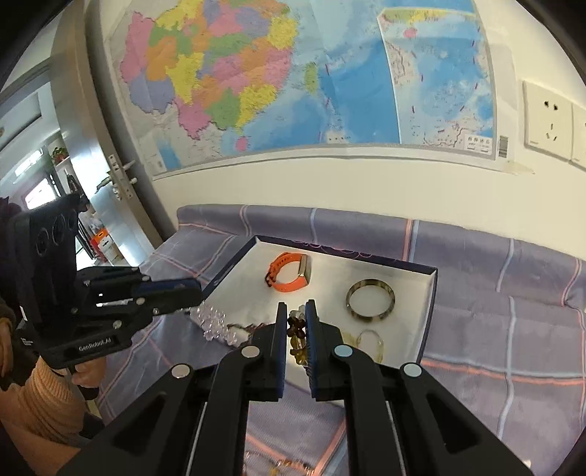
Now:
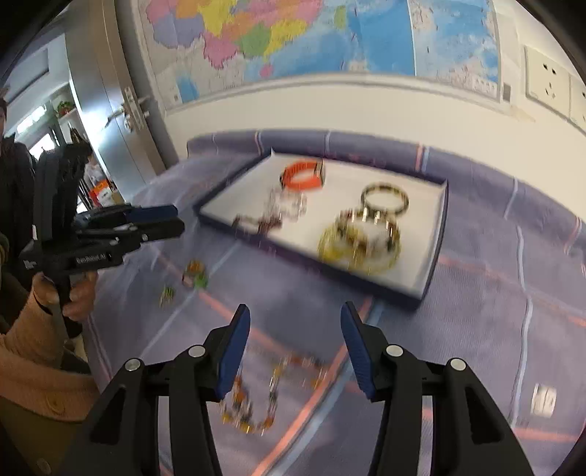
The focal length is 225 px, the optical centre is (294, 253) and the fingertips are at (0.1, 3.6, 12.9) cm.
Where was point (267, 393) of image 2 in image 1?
out of view
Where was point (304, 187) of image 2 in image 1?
[290, 289]
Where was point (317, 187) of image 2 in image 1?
[303, 287]
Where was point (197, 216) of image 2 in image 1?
[189, 320]
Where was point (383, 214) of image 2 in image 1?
[368, 318]
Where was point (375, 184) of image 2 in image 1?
[360, 282]
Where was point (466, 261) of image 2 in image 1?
[449, 360]
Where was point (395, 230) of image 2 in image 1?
[379, 342]
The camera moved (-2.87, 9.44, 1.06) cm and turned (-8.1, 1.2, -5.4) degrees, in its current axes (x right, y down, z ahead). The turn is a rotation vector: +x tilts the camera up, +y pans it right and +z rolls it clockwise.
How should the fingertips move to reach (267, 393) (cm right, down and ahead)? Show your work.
Match in image 1: out of view, so can't triangulate
Depth ≈ 14.5 cm
Right of the camera ≈ -2.0 cm
Down from the camera ≈ 10.6 cm
Offset = (right, down, depth) - fingertips = (-2.0, 10.6, 14.5) - (0.1, 3.6, 12.9) = (-2.1, 7.0, 1.6) cm
Is that point where the fingertips would close? no
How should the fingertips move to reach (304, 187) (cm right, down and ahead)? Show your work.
Match in image 1: (290, 289)
Lens distortion: small
Corrected for the turn = (290, 289) rotated by (8.1, -1.2, 5.4) degrees = (284, 256)
Parallax in y = 256 - 187 = 69 px
Pixels from centre = 256 - 253 = 3 px
Depth = (focal length * move down - pixels from centre * move ahead) / parallax = (225 * 9.44 - 3 * 1.06) / 69 = (2124 - 3.18) / 69 = 2120.82 / 69 = 30.7 cm
Right of the camera ≈ 1.5 cm
Down from the camera ≈ -9.2 cm
Offset = (right, down, depth) - fingertips = (1.5, -9.2, 30.7) - (0.1, 3.6, 12.9) = (1.4, -12.8, 17.8) cm
Is that point where the fingertips would close? no
